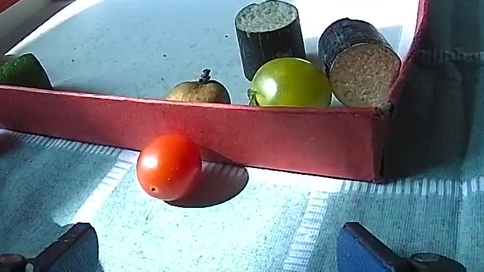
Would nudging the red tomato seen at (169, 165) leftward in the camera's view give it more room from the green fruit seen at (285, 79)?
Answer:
Yes
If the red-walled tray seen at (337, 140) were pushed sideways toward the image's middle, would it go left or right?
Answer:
Left
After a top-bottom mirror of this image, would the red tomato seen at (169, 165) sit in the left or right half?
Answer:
Left
